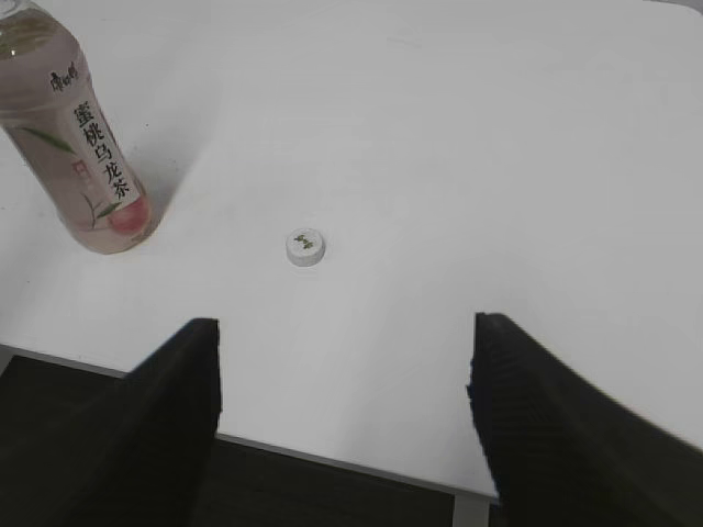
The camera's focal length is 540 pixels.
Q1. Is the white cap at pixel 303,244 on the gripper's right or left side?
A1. Left.

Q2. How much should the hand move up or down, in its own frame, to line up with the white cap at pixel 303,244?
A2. 4.0 in down.

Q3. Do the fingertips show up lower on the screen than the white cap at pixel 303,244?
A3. Yes.

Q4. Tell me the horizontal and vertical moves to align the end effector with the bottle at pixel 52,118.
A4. 7.1 in to the left, then 0.2 in up.

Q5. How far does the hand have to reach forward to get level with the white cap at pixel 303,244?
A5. About 11.1 in.

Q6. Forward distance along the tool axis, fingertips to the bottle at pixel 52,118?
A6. About 9.6 in.

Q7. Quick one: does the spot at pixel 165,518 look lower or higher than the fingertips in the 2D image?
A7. Lower.

